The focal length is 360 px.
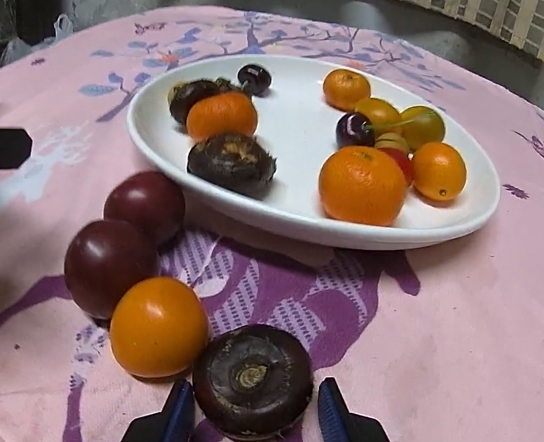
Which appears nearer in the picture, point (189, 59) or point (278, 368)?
point (278, 368)

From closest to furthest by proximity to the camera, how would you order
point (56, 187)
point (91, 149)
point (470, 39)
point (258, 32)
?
point (56, 187), point (91, 149), point (258, 32), point (470, 39)

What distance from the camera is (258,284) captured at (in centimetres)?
15.9

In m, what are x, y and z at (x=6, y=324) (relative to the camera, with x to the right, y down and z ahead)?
(-0.124, 0.041, 0.129)

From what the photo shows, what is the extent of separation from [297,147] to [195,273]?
0.12 metres

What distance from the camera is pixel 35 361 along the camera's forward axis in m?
0.12

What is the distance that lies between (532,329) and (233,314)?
16.2cm

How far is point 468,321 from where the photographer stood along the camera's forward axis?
15.6 cm

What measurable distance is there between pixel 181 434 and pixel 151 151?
12.9cm

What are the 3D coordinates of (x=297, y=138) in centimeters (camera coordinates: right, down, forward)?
(1.8, -6.0, 25.7)

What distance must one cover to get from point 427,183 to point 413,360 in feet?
0.36

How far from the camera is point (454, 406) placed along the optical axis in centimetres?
12.2

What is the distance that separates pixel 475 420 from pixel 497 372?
0.03 meters

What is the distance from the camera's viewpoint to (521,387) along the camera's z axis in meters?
0.13

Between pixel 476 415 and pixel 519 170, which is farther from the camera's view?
pixel 519 170

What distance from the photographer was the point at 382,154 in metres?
0.18

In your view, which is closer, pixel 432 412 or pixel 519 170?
pixel 432 412

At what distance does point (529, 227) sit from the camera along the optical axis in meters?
0.23

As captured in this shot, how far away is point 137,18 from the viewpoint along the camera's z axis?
58.1cm

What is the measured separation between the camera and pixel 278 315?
0.488 ft

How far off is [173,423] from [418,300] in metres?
0.13

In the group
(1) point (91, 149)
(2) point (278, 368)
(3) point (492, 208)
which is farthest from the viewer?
(1) point (91, 149)

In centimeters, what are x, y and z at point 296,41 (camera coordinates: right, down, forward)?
(3.6, -26.5, 47.7)
